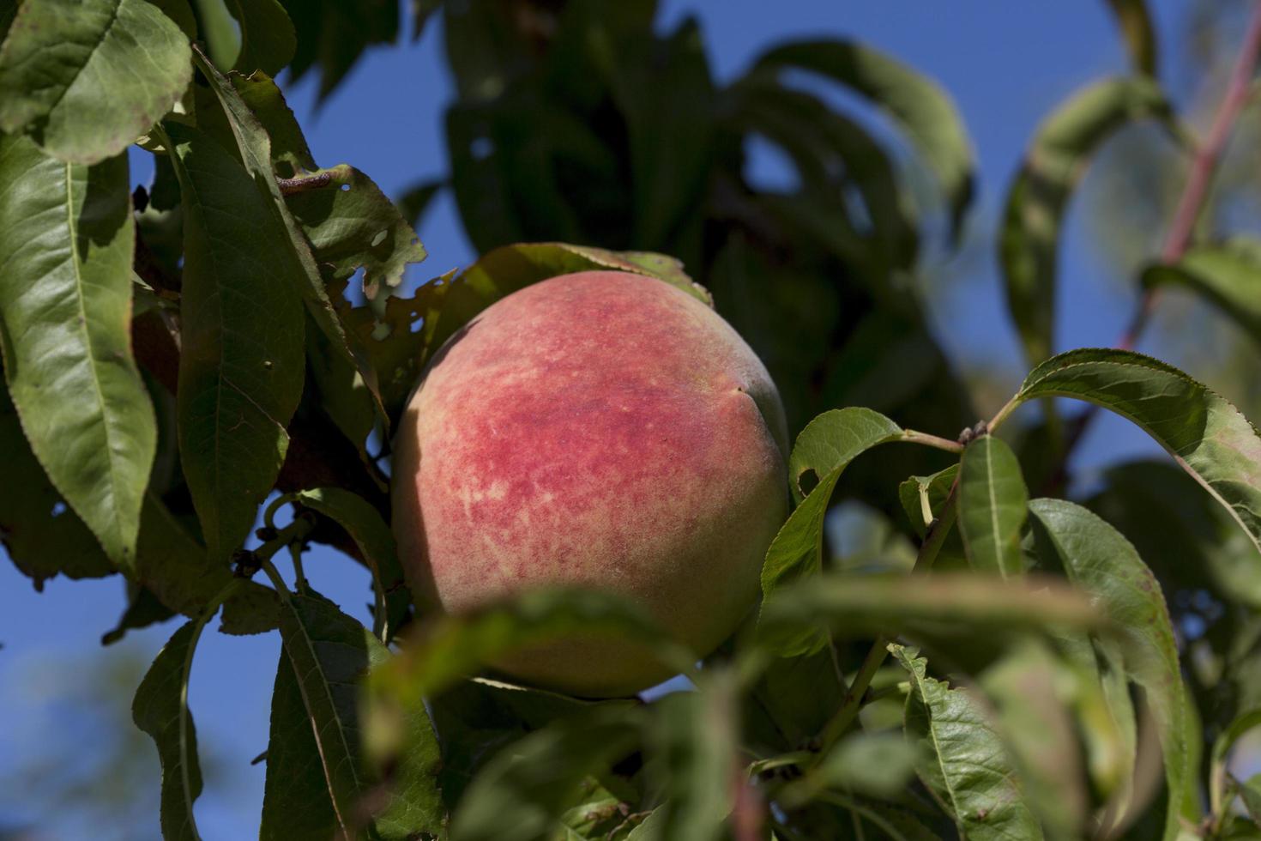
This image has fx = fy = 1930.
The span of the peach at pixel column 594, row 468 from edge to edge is 2.9 inches.
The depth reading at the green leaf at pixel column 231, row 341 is 13.2 inches.
